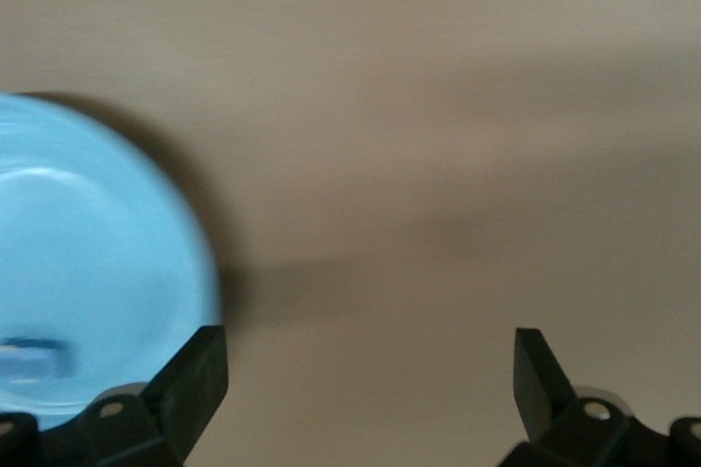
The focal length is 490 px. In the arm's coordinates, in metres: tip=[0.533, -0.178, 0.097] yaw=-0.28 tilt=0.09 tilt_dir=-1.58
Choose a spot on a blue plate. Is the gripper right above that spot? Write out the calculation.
Blue plate: at (104, 284)
Going straight down, the gripper lands at: (377, 251)
Gap right in the picture ≈ -0.146 m
Gap up in the picture ≈ -0.013 m
Picture right, in the arm's axes = (cos(yaw), sin(yaw)) = (cos(-0.28), sin(-0.28)) = (0.961, -0.276)
Picture up, in the arm's axes = (-sin(yaw), cos(yaw)) = (0.276, 0.961)
Move = gap right · picture right + gap up · picture up = -0.146 · (0.961, -0.276) + (-0.013) · (0.276, 0.961) = (-0.144, 0.028) m
New position = tip + move = (0.533, -0.178) + (-0.144, 0.028) = (0.389, -0.150) m
Length of the move = √((-0.144)² + 0.028²) = 0.147 m
Lined up (within 0.02 m)? 0.147 ≥ 0.02, so no
